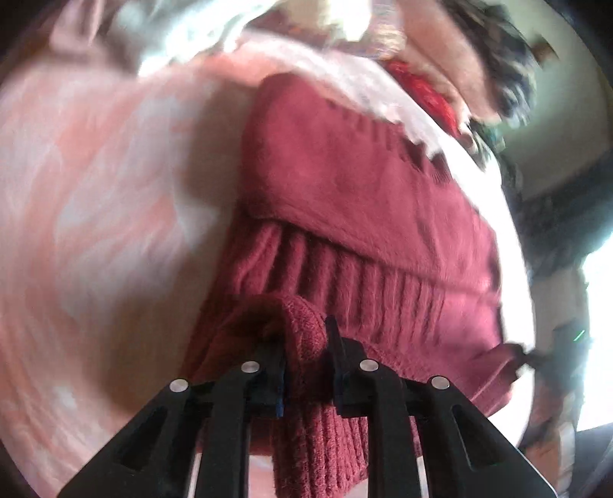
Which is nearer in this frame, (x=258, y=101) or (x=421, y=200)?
(x=258, y=101)

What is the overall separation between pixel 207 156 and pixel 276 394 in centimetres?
17.1

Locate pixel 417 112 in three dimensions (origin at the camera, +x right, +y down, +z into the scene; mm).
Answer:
(278, -369, 452)

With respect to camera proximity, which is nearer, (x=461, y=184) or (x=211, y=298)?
(x=211, y=298)

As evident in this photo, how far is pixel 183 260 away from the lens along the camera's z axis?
0.130 m

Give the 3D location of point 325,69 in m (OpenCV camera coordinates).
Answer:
(0.033, -0.325, 0.302)

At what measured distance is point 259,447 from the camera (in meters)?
0.089

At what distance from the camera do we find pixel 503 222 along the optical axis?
0.532 metres

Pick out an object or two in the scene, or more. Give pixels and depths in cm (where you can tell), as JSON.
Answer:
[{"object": "maroon knit sweater", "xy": [344, 184], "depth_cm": 17.6}, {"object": "pink patterned blanket", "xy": [96, 191]}]

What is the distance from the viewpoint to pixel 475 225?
0.315 metres

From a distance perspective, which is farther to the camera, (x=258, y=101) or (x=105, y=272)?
(x=258, y=101)

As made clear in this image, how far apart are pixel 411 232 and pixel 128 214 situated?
22.8 centimetres

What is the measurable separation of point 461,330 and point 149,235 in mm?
323

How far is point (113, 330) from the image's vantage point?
9.7 centimetres

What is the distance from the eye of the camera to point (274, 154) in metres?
0.145

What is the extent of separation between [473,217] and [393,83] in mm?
427

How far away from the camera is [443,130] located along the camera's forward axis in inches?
20.16

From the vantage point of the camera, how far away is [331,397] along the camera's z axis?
78mm
